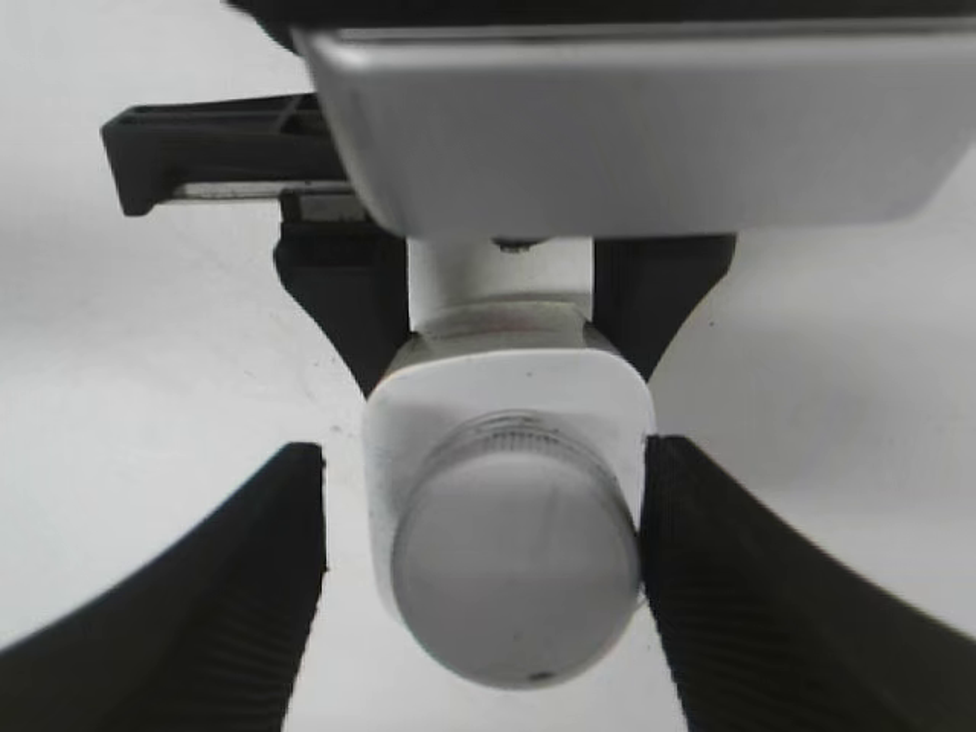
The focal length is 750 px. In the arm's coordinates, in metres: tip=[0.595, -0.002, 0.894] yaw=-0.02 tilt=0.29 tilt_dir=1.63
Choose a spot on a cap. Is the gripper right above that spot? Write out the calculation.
Cap: at (516, 568)
Where the gripper would land: (484, 495)
Offset right in the picture ≈ 0.004 m
Offset up in the picture ≈ -0.008 m
Picture right, in the arm's axes = (cos(yaw), sin(yaw)) = (cos(-0.02), sin(-0.02)) = (1.000, -0.020)
Picture up, in the arm's axes = (-sin(yaw), cos(yaw)) = (0.020, 1.000)
Move = offset right × picture right + offset up × picture up = 0.004 × (1.000, -0.020) + (-0.008) × (0.020, 1.000) = (0.004, -0.008) m
Target = tip + move = (0.595, -0.002) + (0.004, -0.008) = (0.599, -0.010) m
Distance to move = √(0.004² + (-0.008)²) = 0.009 m
Lined up (within 0.02 m)? 0.009 < 0.02, so yes
